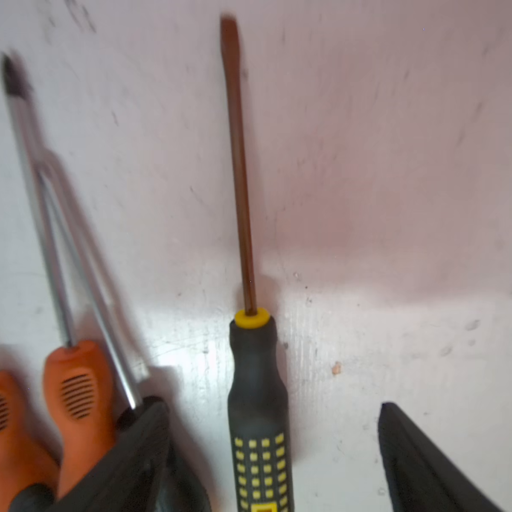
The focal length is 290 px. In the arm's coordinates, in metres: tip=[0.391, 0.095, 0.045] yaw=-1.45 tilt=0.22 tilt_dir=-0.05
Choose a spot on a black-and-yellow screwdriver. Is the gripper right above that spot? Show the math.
Black-and-yellow screwdriver: pixel (256, 368)
Going straight down, the gripper lands at: (280, 391)
Offset right in the image ≈ -0.009 m
Offset up in the image ≈ 0.009 m
Image right, in the arm's axes = (cos(yaw), sin(yaw)) = (cos(-1.45), sin(-1.45)) = (0.121, -0.993)
Image up, in the arm's axes = (-sin(yaw), cos(yaw)) = (0.993, 0.121)
Move = offset right · image right + offset up · image up = -0.009 · (0.121, -0.993) + 0.009 · (0.993, 0.121) = (0.008, 0.010) m
Target = tip + move = (0.391, 0.095) + (0.008, 0.010) = (0.399, 0.105) m
Distance to move = √(0.008² + 0.010²) = 0.013 m
Lined up (within 0.02 m)? 0.013 < 0.02, so yes
